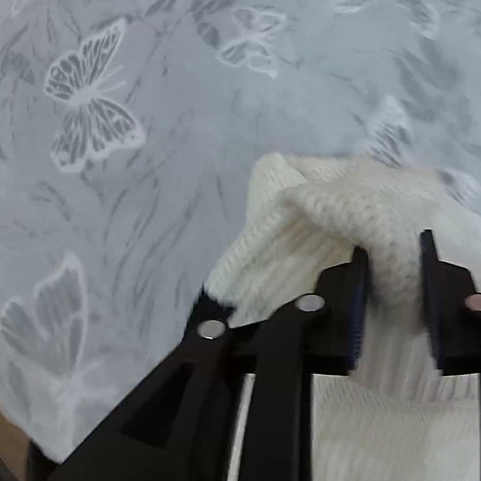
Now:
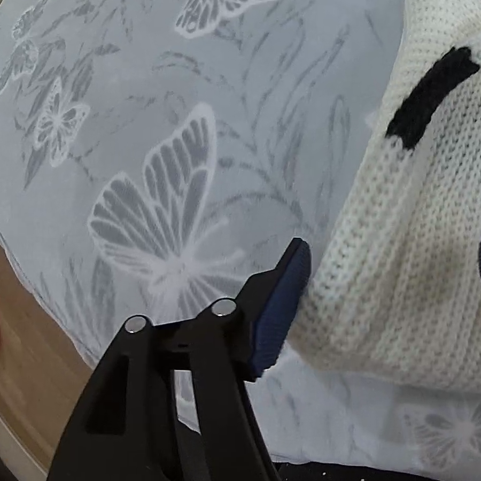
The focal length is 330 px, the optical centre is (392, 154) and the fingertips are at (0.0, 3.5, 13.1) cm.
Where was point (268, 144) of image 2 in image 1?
[126, 308]
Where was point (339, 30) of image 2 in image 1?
[189, 199]
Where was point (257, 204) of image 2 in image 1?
[122, 357]
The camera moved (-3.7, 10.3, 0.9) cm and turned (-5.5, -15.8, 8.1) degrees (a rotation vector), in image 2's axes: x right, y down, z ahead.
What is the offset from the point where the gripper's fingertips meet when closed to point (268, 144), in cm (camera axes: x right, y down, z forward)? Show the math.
In image 1: (126, 308)
Lens distortion: too large to triangulate
Estimated depth ~ 16.8 cm
Right of the camera ~ -6.7 cm
Down from the camera ~ -0.6 cm
From the fingertips = (right, down, depth) - fingertips = (-6.7, -0.6, 16.8) - (0.0, 3.5, 13.1) = (-6.7, -4.1, 3.7) cm
Between the fingers? no
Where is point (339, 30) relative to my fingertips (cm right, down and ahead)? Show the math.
In image 1: (189, 199)
Lens distortion: too large to triangulate
Estimated depth ~ 19.8 cm
Right of the camera ~ -3.4 cm
Down from the camera ~ -7.9 cm
From the fingertips = (right, down, depth) - fingertips = (-3.4, -7.9, 19.8) - (0.0, 3.5, 13.1) = (-3.4, -11.4, 6.7) cm
Between the fingers? no
